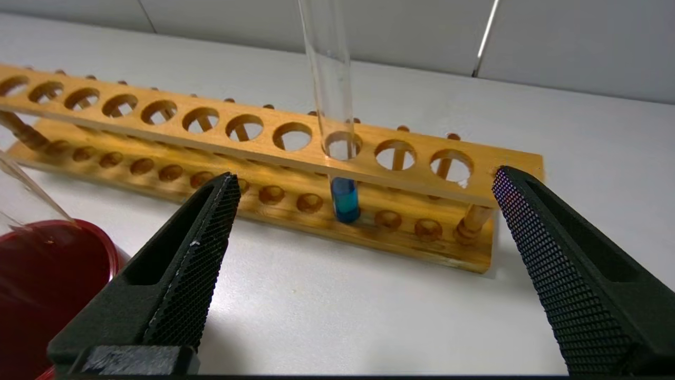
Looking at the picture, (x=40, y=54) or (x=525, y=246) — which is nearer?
(x=525, y=246)

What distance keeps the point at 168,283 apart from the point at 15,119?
31.5cm

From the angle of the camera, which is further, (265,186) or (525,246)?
(265,186)

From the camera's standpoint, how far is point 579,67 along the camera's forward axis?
319 mm

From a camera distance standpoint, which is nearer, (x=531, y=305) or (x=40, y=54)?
(x=531, y=305)

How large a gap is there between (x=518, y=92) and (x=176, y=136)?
0.317 metres

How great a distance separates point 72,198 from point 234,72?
20.0 centimetres

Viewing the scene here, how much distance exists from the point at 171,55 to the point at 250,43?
0.093m

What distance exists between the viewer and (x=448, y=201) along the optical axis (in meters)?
0.253

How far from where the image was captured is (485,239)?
0.771ft

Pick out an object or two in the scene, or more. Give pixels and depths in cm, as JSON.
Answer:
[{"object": "white worktop", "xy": [369, 311], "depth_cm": 22.4}, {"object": "red cup", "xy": [47, 279], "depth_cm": 17.0}, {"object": "wooden rack", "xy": [253, 158], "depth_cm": 19.6}]

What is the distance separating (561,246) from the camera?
0.086m

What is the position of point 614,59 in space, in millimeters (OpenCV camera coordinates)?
(245, -120, 304)

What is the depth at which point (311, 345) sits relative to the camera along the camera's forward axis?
21.3 centimetres

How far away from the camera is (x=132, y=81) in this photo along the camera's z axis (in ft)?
1.247

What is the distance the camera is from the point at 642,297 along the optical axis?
0.072m

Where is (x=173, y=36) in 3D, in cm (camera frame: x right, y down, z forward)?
(-21.5, -20.4, 44.0)

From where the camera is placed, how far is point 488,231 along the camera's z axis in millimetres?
238
